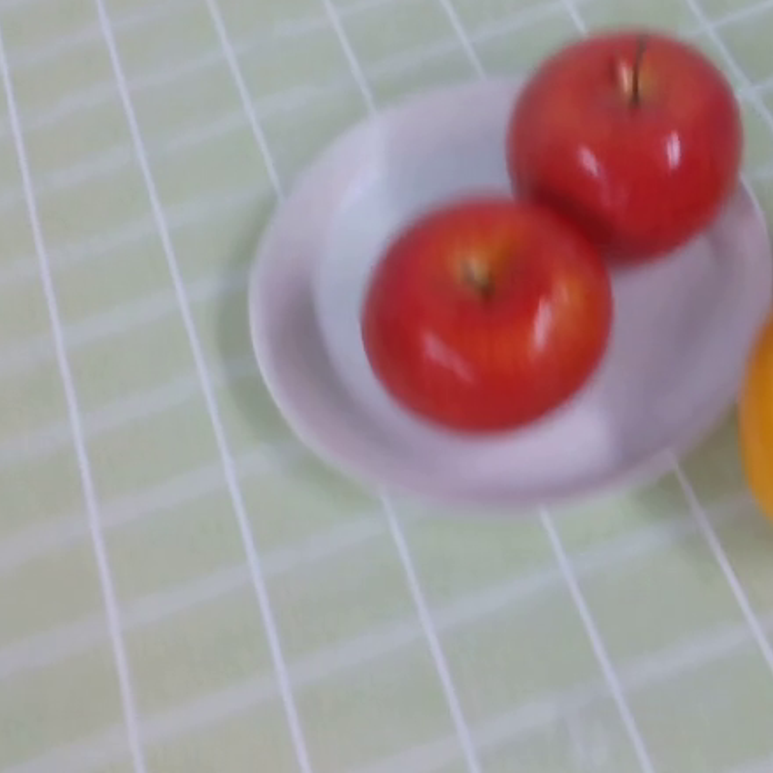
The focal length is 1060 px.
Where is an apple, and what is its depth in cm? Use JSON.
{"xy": [489, 297], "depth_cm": 31.8}
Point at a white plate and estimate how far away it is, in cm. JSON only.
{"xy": [693, 308], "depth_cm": 38.9}
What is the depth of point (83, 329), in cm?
42.2
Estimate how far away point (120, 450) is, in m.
0.393
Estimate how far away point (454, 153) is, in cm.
43.6
